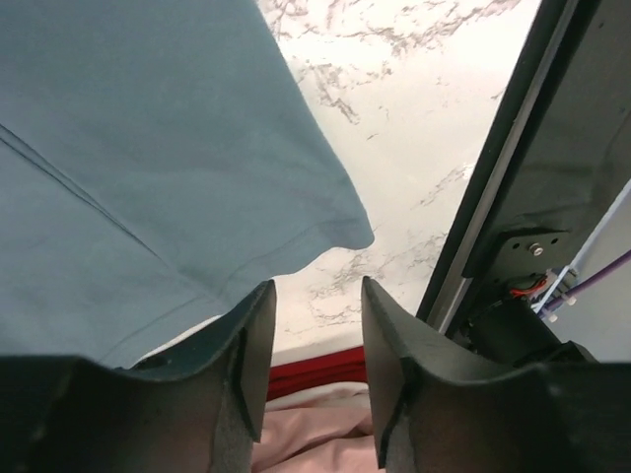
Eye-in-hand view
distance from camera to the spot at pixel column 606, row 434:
3.0 centimeters
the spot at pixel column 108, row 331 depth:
25.3 centimeters
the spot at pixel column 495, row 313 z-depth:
33.9 centimeters
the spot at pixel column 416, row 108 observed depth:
21.3 centimeters
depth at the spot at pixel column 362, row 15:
17.4 centimeters
